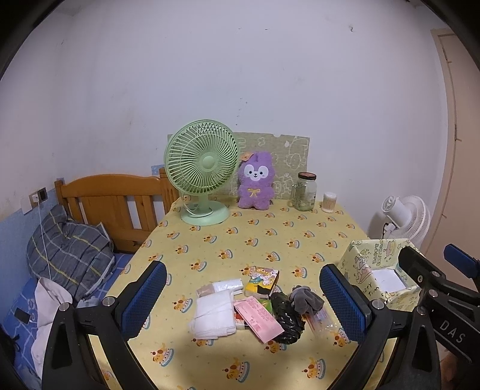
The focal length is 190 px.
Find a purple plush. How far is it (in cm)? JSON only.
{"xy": [255, 181], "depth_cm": 66.9}
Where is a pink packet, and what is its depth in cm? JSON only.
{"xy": [259, 318], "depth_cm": 25.5}
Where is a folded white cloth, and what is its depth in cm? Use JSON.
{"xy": [214, 315], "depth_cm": 25.3}
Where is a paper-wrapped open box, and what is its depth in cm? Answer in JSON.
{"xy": [381, 276], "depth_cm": 33.0}
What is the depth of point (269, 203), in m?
0.751
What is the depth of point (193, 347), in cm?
22.4
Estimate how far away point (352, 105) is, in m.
0.609
